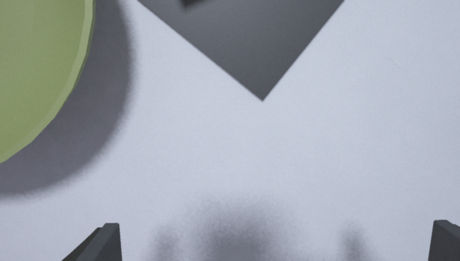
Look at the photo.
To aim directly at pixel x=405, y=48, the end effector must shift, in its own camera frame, up.
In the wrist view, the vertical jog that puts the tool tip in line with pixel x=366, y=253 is 6.8 cm down.
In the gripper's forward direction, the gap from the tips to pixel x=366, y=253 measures 9.3 cm.
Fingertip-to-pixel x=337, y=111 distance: 11.1 cm.
